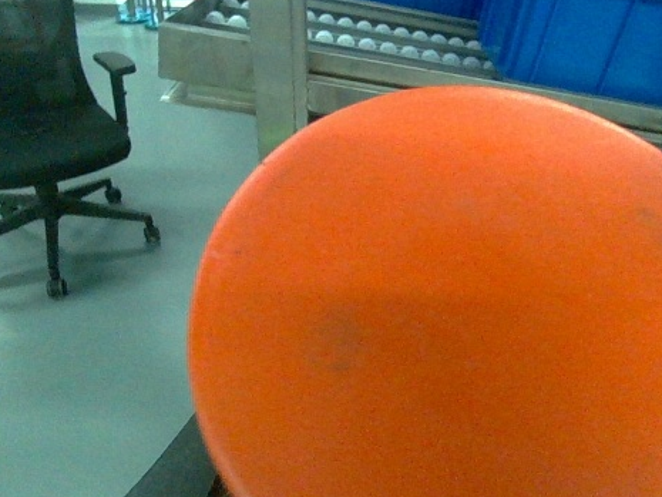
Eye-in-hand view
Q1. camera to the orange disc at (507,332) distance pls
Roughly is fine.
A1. Roughly 0.06 metres

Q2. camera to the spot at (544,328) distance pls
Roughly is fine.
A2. Roughly 0.06 metres

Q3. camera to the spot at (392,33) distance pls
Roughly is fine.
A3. Roughly 1.06 metres

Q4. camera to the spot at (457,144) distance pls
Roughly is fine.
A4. Roughly 0.07 metres

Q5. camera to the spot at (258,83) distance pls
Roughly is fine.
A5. Roughly 0.70 metres

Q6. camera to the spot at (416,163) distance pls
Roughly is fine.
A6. Roughly 0.07 metres

